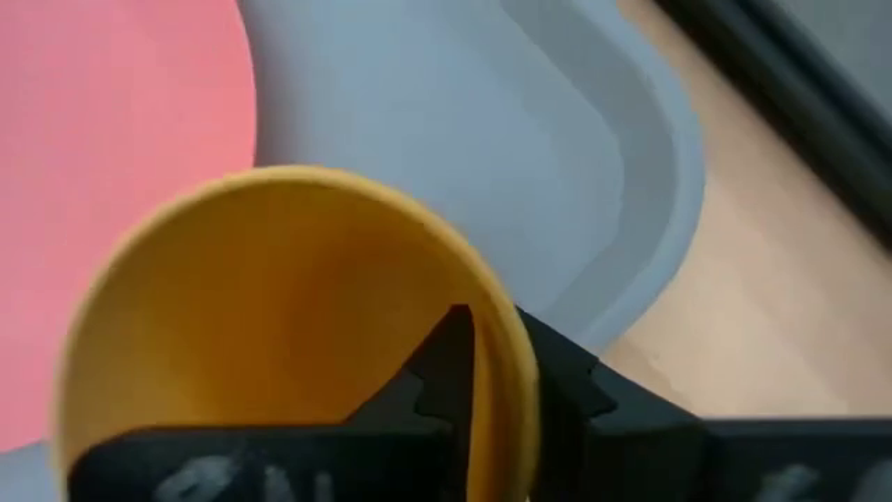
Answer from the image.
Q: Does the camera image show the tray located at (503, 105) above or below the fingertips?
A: Above
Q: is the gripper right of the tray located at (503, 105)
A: Nope
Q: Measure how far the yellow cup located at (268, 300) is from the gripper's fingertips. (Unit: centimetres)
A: 5.9 centimetres
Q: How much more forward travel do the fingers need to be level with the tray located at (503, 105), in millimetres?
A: 80 millimetres
